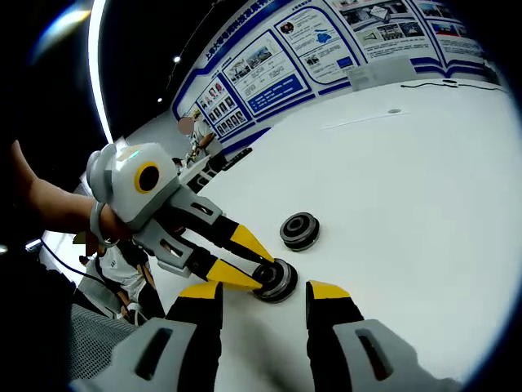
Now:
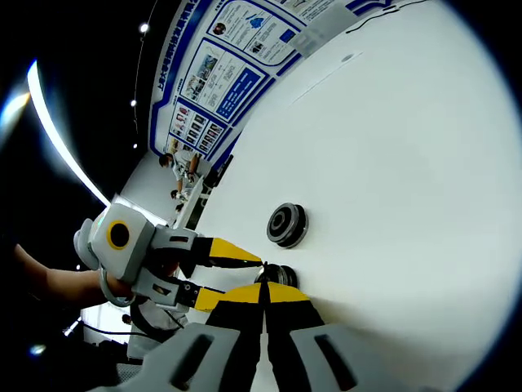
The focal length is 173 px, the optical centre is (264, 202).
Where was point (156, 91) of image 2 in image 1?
[201, 58]
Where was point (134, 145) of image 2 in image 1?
[159, 99]
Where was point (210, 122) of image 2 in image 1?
[238, 108]
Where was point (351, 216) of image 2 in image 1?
[358, 243]
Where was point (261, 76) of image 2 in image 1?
[304, 87]
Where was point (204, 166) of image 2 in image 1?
[215, 146]
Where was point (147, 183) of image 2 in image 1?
[155, 139]
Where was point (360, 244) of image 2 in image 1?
[359, 267]
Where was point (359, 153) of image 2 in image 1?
[379, 197]
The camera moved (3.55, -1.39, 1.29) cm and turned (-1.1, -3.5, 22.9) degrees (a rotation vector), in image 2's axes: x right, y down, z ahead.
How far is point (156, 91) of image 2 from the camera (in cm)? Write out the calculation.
Match in image 1: (201, 58)
Lens distortion: too large to triangulate
Estimated depth ≈ 213.2 cm
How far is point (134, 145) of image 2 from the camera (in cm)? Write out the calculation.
Match in image 1: (159, 99)
Lens distortion: too large to triangulate
Estimated depth ≈ 299.1 cm
